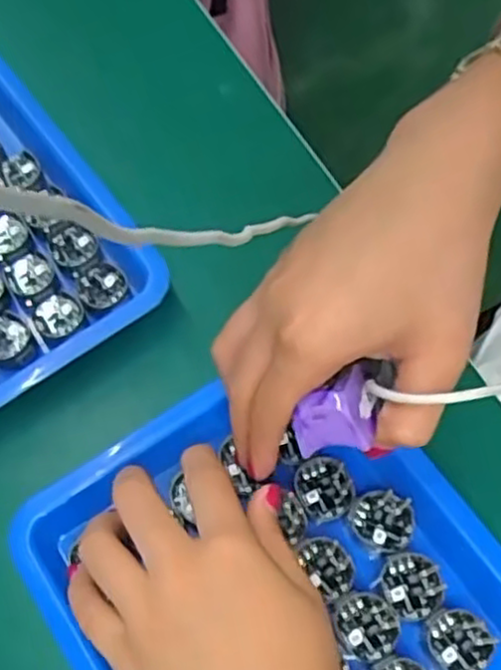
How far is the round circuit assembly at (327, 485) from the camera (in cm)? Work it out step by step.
Edge pixels: (323, 455), (323, 522)
Actual span ≈ 3.0 cm
Span in the image = 522 - 455 = 67 px
Focal length ≈ 720 px
Distance from the camera = focal length * actual span / span in the image = 720 * 3.0 / 67 = 32.2 cm
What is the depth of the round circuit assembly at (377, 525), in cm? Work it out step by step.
Edge pixels: (349, 520), (415, 520)
Actual span ≈ 2.9 cm
Span in the image = 415 - 349 = 66 px
Distance from the camera = focal length * actual span / span in the image = 720 * 2.9 / 66 = 31.6 cm
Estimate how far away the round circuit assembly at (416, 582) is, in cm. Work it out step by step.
Edge pixels: (411, 551), (411, 621)
Actual span ≈ 3.0 cm
Span in the image = 621 - 551 = 70 px
Distance from the camera = focal length * actual span / span in the image = 720 * 3.0 / 70 = 30.9 cm
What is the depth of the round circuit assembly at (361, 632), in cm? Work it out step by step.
Edge pixels: (366, 591), (366, 663)
Actual span ≈ 3.1 cm
Span in the image = 663 - 591 = 72 px
Distance from the camera = focal length * actual span / span in the image = 720 * 3.1 / 72 = 31.0 cm
